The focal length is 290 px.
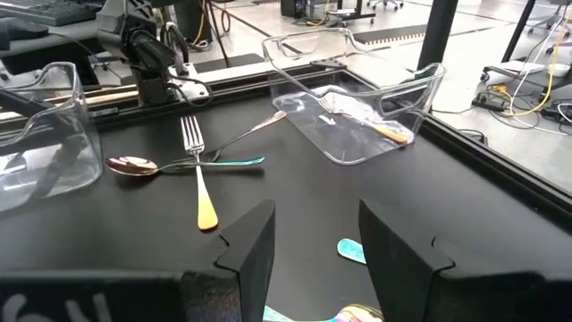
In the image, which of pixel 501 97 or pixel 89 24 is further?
pixel 501 97

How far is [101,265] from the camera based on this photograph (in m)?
0.27

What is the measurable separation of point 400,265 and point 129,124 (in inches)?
19.94

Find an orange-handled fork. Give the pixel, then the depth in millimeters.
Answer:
(198, 170), 381 millimeters

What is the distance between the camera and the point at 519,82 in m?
2.26

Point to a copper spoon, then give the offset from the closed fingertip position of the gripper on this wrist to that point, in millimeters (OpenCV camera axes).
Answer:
[132,165], offset (-209, -14, 257)

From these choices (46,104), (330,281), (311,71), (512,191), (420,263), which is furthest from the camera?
(311,71)

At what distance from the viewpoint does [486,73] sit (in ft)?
8.06

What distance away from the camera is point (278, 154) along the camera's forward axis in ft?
1.36

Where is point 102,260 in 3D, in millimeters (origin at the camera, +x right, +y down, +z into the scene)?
(-181, 95, 279)

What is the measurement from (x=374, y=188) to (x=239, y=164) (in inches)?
6.91

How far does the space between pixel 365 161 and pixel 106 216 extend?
323 millimetres

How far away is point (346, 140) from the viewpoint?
0.42 meters

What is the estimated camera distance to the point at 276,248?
289mm

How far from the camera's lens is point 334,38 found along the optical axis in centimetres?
59.8

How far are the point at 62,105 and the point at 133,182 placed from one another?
11.6 cm

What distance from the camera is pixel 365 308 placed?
0.23 metres

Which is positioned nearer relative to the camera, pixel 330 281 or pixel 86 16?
pixel 330 281

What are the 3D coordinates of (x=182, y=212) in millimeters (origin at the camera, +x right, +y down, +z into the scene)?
(-121, 56, 328)
